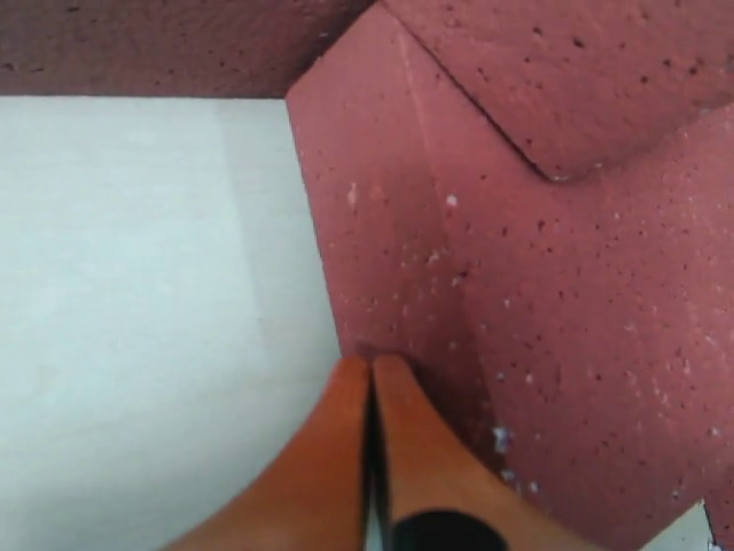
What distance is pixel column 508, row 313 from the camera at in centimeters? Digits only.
10.3
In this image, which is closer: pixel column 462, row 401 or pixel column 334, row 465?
pixel column 334, row 465
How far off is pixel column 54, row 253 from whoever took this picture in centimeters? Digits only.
11.7
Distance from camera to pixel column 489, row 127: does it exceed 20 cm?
No.
